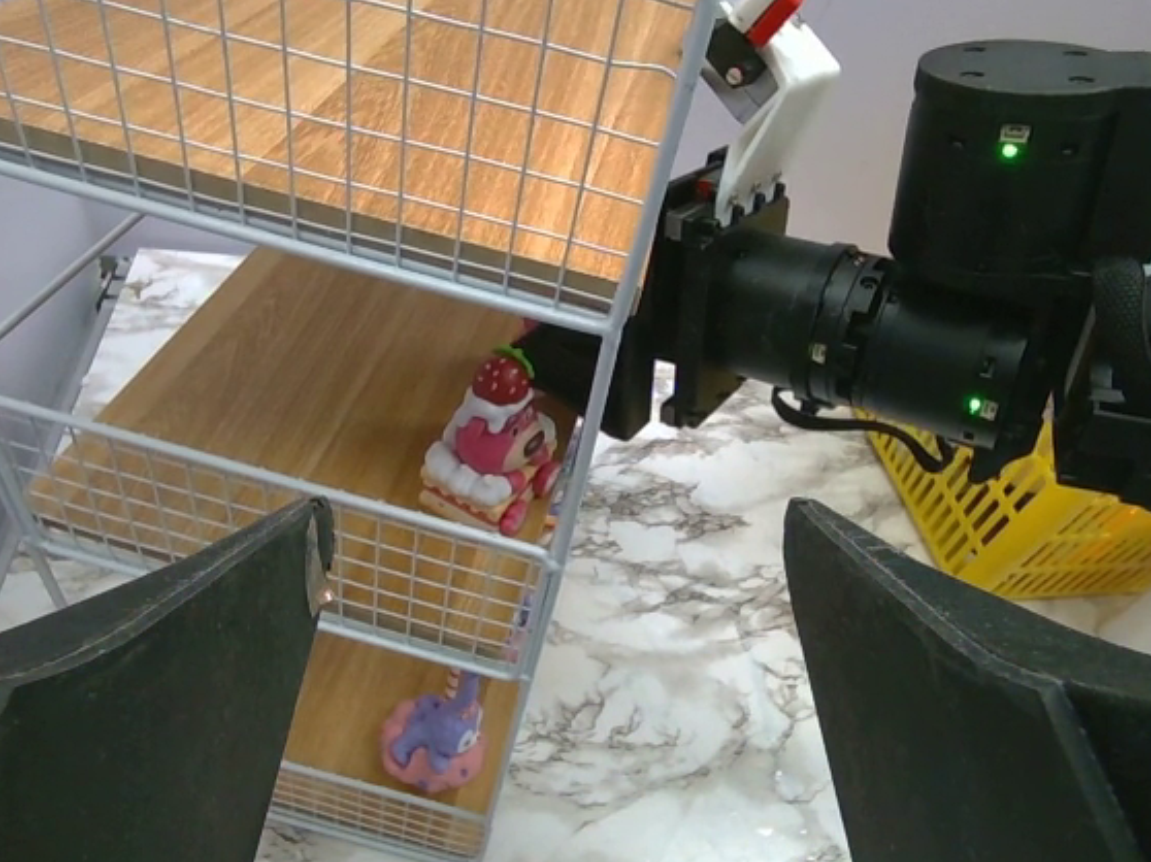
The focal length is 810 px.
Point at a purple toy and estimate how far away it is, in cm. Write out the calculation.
Position in the image: (434, 747)
Endpoints: (429, 695), (435, 790)
Size in the image = sqrt((435 - 429)**2 + (790 - 695)**2) = 95 px
Actual size ~ 5.2 cm
Depth = focal length * actual size / size in the image = 810 * 5.2 / 95 = 44.3 cm
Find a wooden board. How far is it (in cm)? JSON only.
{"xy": [234, 87], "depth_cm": 21.1}
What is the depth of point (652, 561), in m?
0.648
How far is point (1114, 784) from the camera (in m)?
0.056
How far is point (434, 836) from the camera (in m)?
0.462
